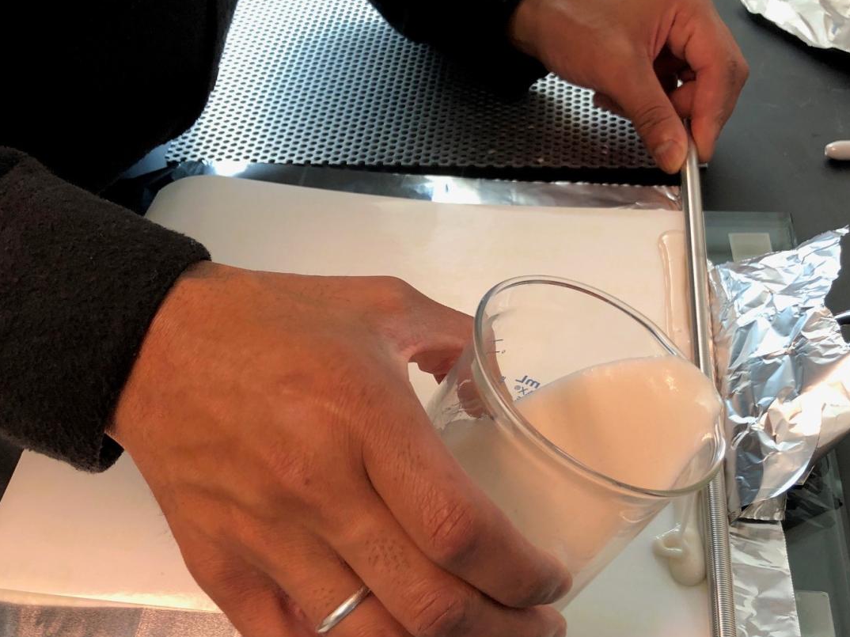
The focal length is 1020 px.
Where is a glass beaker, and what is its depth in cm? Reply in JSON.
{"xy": [577, 419], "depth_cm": 35.1}
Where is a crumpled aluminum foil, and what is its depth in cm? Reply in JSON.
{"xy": [783, 369], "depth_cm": 45.1}
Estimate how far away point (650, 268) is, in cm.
51.7
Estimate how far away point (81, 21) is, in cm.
48.3
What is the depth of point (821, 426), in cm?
42.9
